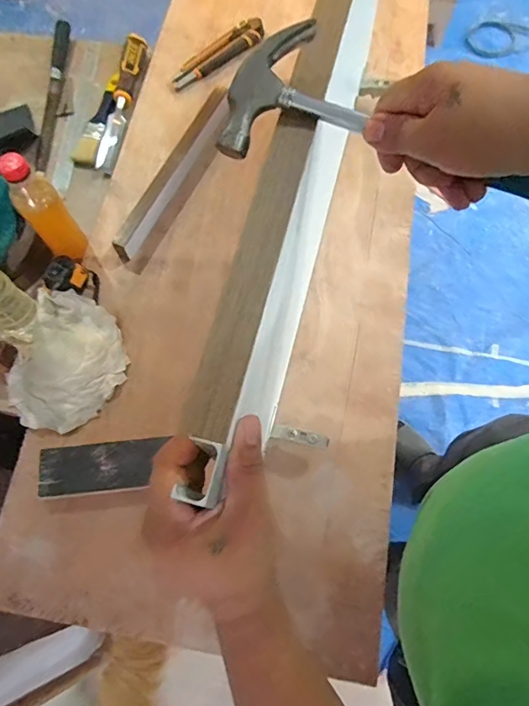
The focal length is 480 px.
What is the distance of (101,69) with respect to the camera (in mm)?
836

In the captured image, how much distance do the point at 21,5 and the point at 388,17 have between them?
1.948m

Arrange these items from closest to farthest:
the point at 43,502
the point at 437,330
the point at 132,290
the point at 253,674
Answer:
1. the point at 253,674
2. the point at 43,502
3. the point at 132,290
4. the point at 437,330

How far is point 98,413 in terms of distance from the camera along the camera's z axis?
59.9cm

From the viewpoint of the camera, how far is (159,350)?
63.9cm

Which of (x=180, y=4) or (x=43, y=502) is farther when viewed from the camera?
(x=180, y=4)

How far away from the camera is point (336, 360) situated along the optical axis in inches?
24.17

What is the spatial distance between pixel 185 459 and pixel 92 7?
235.3cm

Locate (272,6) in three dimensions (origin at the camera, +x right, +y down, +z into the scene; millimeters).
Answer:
(14, -623, 860)

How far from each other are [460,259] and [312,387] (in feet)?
3.600

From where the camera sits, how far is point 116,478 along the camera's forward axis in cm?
56.2

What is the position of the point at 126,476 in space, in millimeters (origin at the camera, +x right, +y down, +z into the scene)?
(-163, 145, 565)

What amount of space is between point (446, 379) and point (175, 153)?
3.295ft

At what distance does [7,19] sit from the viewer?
201.2 cm

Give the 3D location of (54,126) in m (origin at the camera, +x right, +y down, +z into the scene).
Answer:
(-0.341, -0.369, 0.779)

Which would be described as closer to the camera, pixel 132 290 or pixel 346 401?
pixel 346 401

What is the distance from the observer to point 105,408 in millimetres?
602

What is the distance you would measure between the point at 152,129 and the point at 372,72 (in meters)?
0.377

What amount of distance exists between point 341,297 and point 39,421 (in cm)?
42.0

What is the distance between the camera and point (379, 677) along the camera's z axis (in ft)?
1.625

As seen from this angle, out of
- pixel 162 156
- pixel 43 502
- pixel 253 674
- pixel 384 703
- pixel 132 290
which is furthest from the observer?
pixel 162 156

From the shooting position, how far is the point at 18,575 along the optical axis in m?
0.535

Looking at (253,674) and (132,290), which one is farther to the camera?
(132,290)
